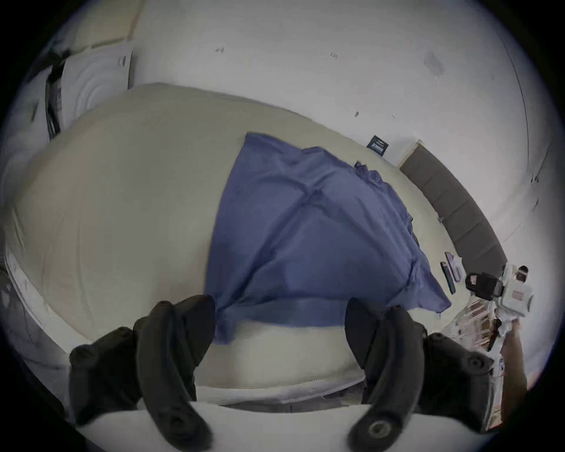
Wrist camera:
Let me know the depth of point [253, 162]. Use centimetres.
Depth: 35 centimetres.
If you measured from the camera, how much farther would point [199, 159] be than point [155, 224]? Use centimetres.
About 11 centimetres.
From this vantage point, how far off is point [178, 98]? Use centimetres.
Roughly 50 centimetres.
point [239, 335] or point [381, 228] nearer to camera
Point [239, 335] is closer to the camera.
